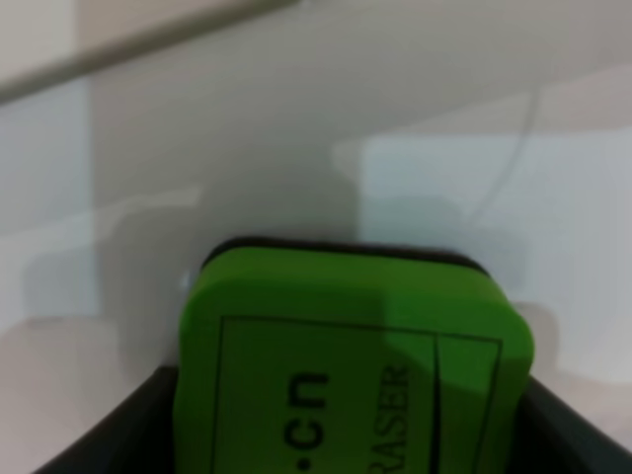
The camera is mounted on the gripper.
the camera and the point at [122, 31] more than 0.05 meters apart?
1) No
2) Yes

2) Yes

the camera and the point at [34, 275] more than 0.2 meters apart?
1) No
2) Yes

1) No

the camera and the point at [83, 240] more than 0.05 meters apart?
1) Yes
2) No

1) Yes

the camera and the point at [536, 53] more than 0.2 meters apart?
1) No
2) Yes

1) No

